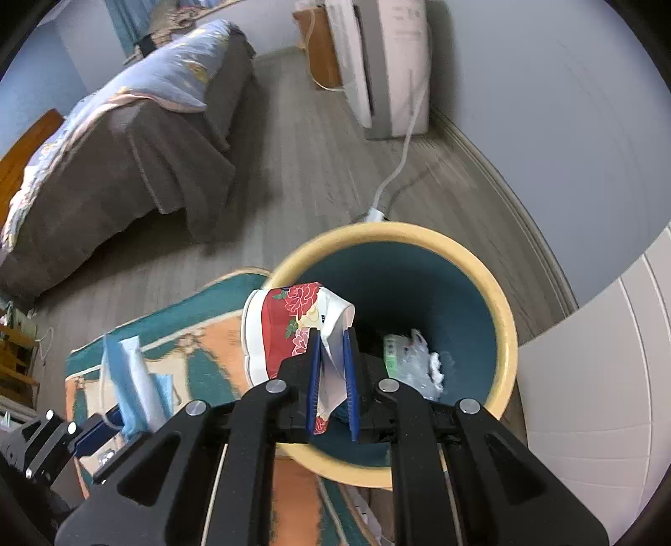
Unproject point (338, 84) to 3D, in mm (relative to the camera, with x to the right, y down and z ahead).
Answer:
(34, -1028, 1118)

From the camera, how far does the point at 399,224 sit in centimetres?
26.9

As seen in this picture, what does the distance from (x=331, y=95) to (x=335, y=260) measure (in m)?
1.199

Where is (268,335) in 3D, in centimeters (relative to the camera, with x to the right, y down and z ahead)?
(-3.9, 3.7, 15.2)

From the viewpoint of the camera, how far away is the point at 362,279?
0.317m

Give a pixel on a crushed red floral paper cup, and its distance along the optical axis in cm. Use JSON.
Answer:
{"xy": [289, 332], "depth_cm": 14.5}

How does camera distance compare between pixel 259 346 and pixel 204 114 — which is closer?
pixel 259 346

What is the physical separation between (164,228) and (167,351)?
0.697 m

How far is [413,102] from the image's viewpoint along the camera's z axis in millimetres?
672

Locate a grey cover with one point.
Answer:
(126, 147)

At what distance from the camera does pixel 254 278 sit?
32.0cm

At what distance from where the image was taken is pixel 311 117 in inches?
38.13

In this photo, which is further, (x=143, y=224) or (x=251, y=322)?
(x=143, y=224)

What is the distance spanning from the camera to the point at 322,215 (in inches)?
26.07

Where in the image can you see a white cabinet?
(608, 399)

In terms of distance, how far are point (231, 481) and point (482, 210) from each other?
0.716 meters

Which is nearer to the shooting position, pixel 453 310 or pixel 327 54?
pixel 453 310

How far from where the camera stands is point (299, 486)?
185mm

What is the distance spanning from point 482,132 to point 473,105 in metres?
0.082

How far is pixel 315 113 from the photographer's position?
98.7 centimetres
